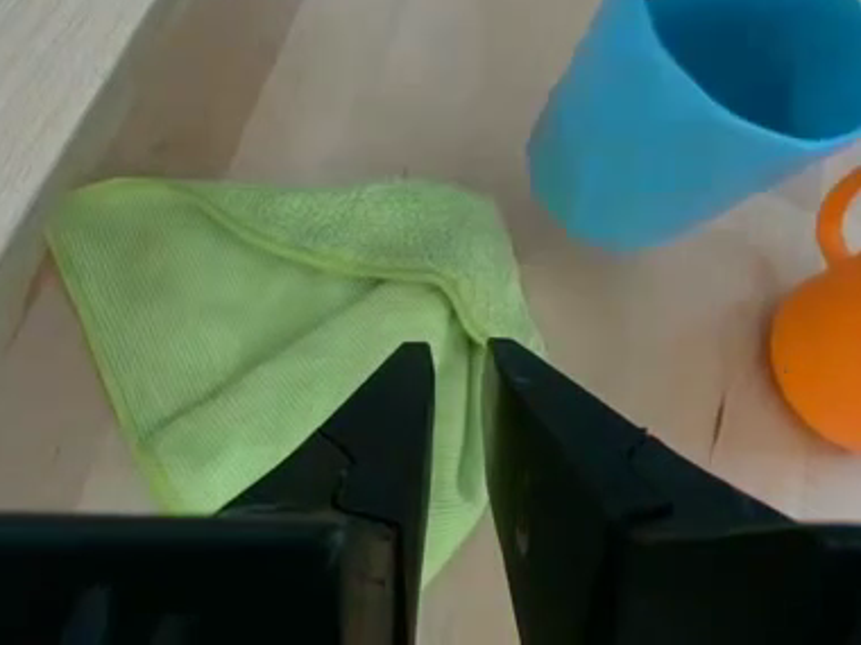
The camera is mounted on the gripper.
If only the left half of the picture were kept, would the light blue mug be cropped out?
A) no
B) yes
B
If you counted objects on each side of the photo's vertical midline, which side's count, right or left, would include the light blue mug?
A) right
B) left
A
